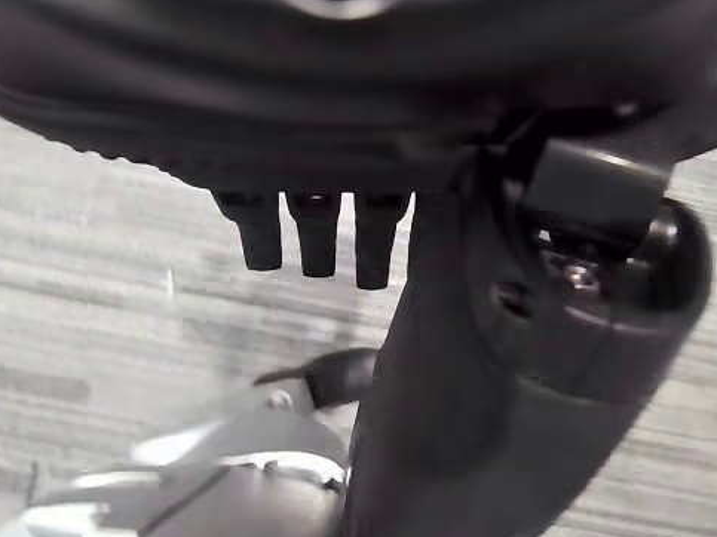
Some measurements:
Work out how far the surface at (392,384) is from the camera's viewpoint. around 3.0 inches
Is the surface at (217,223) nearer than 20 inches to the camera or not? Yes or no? no
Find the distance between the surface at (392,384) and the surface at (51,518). around 8.5 inches
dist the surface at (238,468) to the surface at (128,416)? around 20.6 inches
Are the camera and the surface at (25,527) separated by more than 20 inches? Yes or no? no
